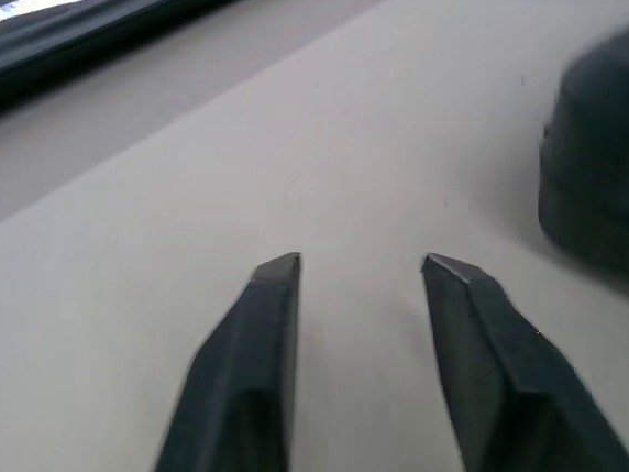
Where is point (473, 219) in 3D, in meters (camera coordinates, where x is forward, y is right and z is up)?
(0.150, 0.055, 0.006)

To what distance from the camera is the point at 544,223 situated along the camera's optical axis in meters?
0.15

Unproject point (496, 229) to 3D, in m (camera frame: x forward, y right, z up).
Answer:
(0.146, 0.062, 0.002)

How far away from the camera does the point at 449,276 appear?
0.284ft

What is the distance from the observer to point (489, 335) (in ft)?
0.22

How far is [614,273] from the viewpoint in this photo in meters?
0.13

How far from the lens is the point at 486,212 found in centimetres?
15.2

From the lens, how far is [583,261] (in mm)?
134

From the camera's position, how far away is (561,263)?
133mm

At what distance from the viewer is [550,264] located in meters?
0.13

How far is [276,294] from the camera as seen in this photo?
0.07 m
